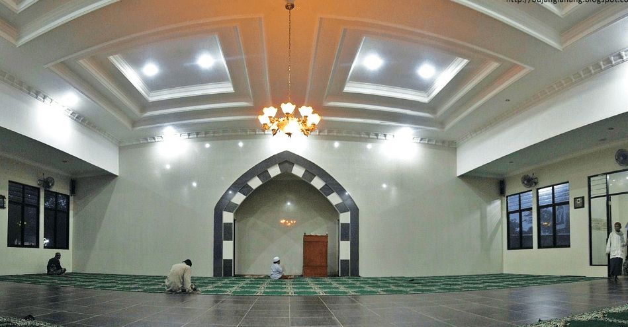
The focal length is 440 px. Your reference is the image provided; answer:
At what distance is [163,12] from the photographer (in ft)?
16.5

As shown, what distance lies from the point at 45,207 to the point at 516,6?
9.53m

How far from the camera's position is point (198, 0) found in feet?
16.0

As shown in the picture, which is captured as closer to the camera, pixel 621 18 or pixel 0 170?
pixel 621 18

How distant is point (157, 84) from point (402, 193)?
543 centimetres

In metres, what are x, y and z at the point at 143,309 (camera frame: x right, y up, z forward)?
(-1.67, -1.43, 4.32)

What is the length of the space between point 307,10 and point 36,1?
9.80ft

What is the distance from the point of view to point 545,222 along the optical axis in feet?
29.9

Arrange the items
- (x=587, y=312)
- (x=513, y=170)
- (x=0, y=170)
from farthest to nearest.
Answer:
(x=513, y=170) > (x=0, y=170) > (x=587, y=312)

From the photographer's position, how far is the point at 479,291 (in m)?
5.89

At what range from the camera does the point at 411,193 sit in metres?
9.64

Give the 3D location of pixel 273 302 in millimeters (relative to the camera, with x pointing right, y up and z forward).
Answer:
(-445, -1533, 4867)

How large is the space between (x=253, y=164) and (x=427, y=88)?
391 centimetres

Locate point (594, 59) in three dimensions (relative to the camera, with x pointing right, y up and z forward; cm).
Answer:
(365, 136, 575)

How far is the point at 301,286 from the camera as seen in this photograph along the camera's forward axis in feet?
22.3

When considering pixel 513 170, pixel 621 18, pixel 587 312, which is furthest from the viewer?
pixel 513 170

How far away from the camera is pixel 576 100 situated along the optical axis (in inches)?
249

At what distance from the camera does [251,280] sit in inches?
314

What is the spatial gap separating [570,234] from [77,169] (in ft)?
32.9

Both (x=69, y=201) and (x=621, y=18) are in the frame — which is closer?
(x=621, y=18)

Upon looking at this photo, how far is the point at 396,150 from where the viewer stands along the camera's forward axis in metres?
9.73

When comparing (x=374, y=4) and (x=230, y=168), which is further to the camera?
(x=230, y=168)

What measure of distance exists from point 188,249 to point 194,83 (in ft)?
11.7
